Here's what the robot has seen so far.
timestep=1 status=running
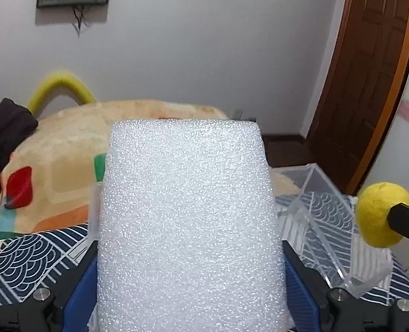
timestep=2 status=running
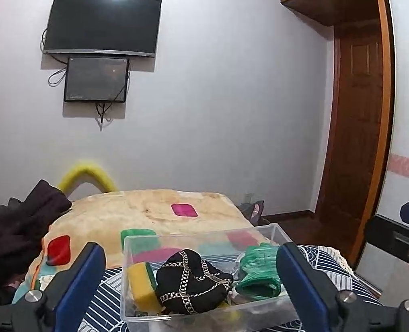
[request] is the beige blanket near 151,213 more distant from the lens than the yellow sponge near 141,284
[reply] yes
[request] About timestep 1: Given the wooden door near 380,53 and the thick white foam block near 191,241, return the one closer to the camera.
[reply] thick white foam block
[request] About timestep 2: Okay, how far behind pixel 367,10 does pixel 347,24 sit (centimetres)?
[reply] 39.7
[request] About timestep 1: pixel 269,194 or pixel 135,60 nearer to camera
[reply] pixel 269,194
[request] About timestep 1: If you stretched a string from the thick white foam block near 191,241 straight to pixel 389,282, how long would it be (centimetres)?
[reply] 32.0
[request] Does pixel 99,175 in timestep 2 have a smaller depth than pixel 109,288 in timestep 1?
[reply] no
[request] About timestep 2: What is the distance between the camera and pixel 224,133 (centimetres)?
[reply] 186.0
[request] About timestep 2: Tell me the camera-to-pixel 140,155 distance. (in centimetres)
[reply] 163.6
